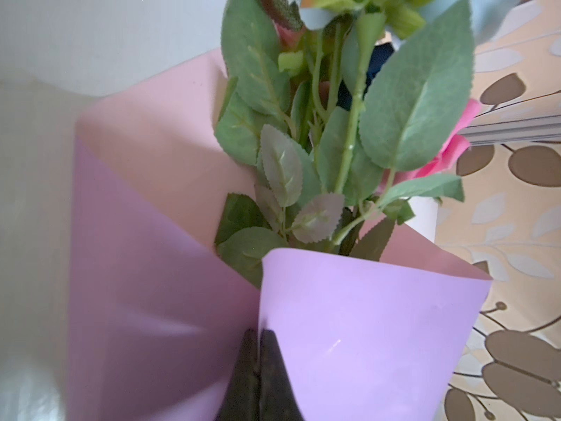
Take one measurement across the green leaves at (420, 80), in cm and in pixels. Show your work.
True size ≈ 3.3 cm
Endpoints: (387, 61), (465, 108)
Apparent size = sqrt((465 - 387)^2 + (108 - 61)^2) = 91 px
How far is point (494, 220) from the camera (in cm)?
53.3
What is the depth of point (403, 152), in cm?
9.7
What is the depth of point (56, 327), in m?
0.081
